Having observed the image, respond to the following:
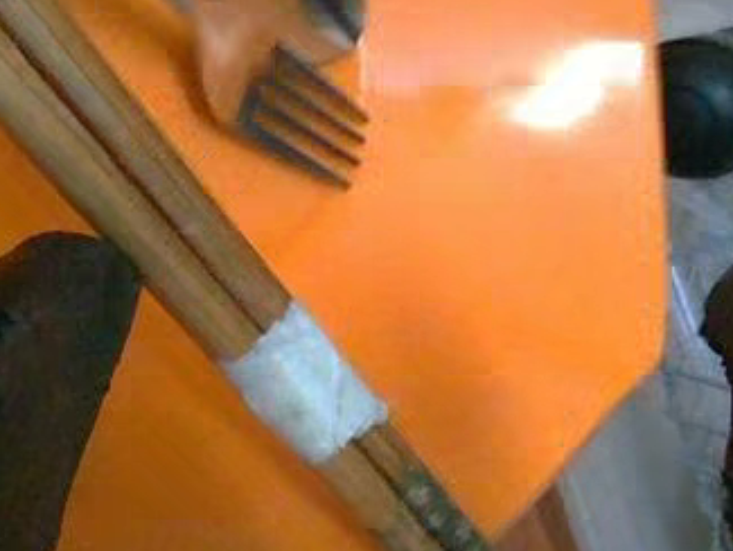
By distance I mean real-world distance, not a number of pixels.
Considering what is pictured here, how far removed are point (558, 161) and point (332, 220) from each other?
5.6cm

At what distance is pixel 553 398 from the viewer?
7.40 inches

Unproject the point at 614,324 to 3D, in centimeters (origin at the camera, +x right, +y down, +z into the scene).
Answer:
(5.4, 1.0, 20.1)

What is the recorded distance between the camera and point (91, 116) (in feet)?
0.307

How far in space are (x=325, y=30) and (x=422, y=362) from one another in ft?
0.248

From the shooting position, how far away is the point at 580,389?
190mm

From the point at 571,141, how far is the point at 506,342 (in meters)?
0.053

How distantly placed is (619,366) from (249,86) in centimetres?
9.7

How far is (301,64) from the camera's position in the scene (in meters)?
0.194

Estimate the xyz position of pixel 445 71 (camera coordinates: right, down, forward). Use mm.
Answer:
(19, -50, 218)

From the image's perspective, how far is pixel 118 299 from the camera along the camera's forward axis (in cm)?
9.3

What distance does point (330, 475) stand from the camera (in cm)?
12.3

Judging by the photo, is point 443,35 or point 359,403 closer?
point 359,403

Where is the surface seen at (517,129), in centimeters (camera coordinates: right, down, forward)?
(3.7, -3.6, 21.8)

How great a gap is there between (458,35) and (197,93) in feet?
0.241

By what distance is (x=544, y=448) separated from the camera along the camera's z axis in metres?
0.177

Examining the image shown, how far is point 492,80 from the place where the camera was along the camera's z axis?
0.719 ft

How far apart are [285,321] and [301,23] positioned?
9.8cm

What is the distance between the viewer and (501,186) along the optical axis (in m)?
0.216
